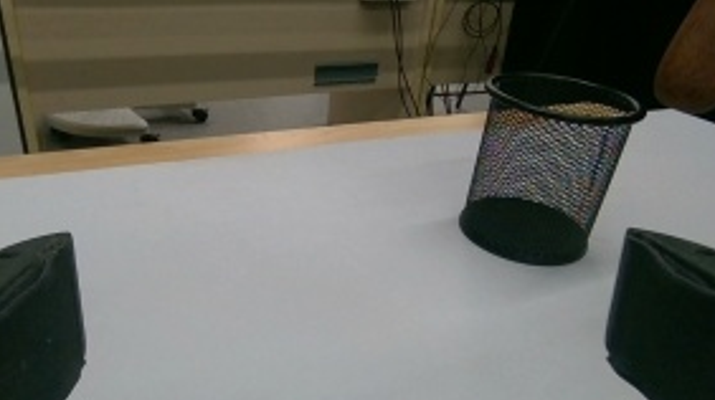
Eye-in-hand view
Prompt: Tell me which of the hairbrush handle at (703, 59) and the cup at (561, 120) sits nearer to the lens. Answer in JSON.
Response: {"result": "hairbrush handle"}

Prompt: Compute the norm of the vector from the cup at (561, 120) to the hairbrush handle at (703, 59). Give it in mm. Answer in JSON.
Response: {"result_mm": 67}

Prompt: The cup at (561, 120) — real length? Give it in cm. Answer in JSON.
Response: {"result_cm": 12.3}

